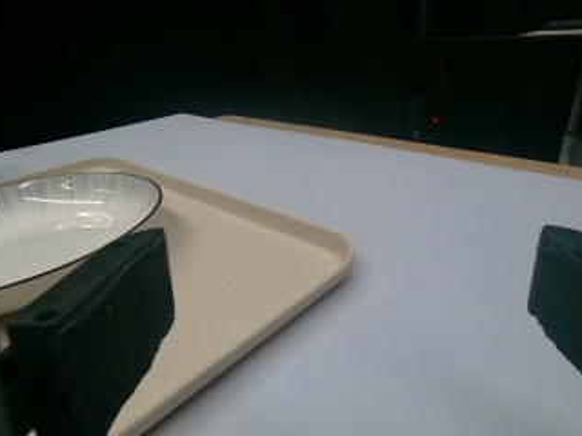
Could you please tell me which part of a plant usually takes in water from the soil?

The roots

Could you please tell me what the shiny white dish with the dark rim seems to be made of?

Glazed ceramic

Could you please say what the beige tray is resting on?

A white-covered table

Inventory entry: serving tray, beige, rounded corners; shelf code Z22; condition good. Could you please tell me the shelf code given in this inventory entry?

Z22

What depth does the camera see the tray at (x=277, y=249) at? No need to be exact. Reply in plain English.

The camera is 10 inches from the tray at (x=277, y=249).

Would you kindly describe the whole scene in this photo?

A shiny white dish with a dark rim sits on a beige tray, which rests on a pale, white-covered table. Two dark gripper fingers show at the left and right edges. The background is very dark, with a small red light visible.

